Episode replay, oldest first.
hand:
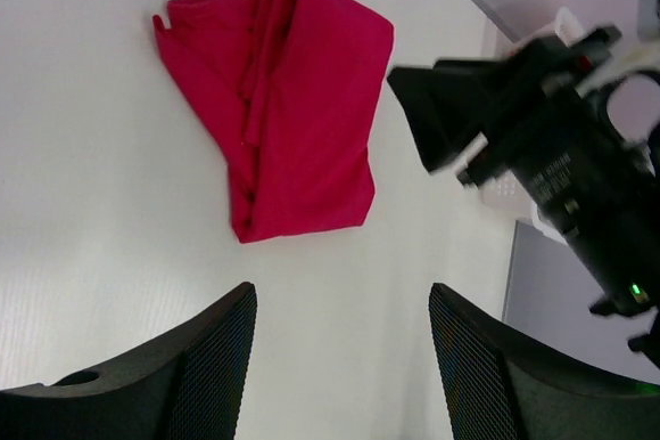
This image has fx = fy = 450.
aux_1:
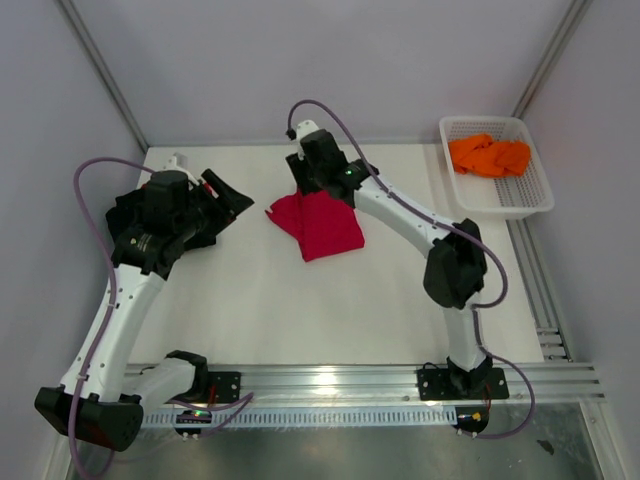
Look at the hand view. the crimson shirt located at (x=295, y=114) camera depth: 43.8 centimeters
